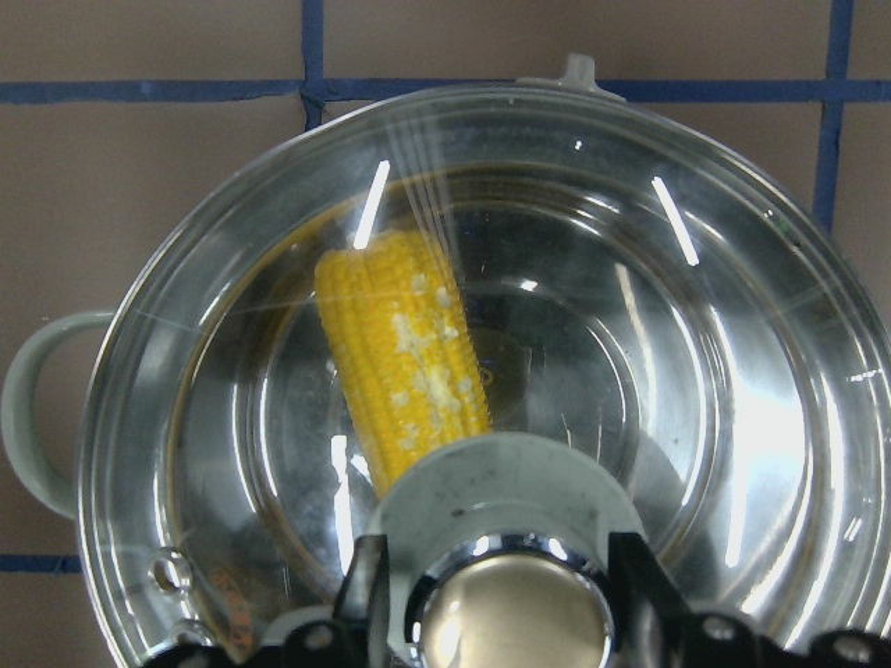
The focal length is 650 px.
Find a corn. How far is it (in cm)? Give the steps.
Pixel: (404, 347)
Edge pixels: (340, 379), (469, 337)
Size in pixels = sqrt((469 - 340)**2 + (379 - 337)**2) = 136 px
Real size ~ 4.9 cm
Distance from the camera = focal length * real size / size in pixels = 650 * 4.9 / 136 = 23.4 cm
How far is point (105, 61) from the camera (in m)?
0.300
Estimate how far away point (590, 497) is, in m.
0.154
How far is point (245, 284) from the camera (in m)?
0.200
